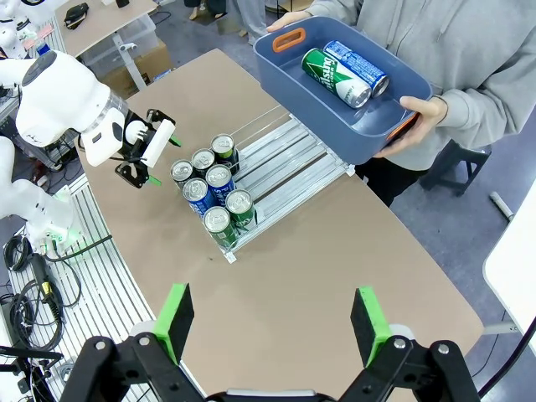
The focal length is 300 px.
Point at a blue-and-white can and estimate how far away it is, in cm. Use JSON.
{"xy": [196, 192], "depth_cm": 58.4}
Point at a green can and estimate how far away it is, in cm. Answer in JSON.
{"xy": [324, 69], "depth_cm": 50.4}
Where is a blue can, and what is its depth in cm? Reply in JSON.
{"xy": [362, 67], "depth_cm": 48.5}
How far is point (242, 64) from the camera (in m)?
2.10
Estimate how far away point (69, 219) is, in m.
0.86
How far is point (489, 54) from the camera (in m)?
0.38
